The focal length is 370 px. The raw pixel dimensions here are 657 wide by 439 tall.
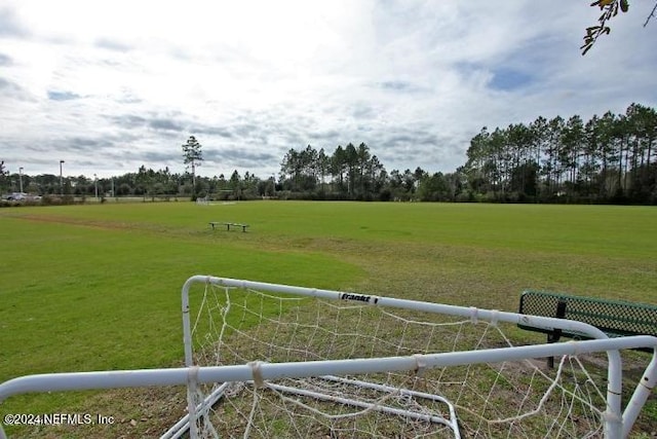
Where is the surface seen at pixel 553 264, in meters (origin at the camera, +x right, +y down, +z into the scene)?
(7.04, 1.41, 11.70)

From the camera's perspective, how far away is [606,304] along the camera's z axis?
4.73 meters

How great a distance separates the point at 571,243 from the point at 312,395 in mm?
16221

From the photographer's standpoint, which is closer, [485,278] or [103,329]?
[103,329]

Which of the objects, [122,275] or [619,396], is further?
[122,275]

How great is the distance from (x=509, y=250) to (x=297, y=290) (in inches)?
510

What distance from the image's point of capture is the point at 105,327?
6.10 m

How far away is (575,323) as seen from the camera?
2.41 metres

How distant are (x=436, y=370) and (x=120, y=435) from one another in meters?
3.54

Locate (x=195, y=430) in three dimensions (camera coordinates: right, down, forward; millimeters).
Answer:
(-1110, 1757, 3129)

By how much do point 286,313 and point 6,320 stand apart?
4876 mm

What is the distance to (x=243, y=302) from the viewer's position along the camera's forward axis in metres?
7.37

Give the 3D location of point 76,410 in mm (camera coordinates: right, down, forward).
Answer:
(-2574, 1950, 3826)

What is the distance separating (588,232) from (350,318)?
19062 millimetres

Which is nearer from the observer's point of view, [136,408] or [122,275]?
[136,408]

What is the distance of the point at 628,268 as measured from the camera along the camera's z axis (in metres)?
10.9

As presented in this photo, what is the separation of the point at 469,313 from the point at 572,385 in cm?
262

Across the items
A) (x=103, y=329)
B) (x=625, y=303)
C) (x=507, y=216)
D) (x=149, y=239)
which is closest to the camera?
(x=625, y=303)

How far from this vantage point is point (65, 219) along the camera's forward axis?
3000 cm

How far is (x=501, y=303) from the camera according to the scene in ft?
25.3

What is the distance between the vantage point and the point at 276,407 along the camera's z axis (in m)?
3.88

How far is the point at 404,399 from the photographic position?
407 cm

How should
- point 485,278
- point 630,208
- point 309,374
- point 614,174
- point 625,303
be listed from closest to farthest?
point 309,374 < point 625,303 < point 485,278 < point 630,208 < point 614,174
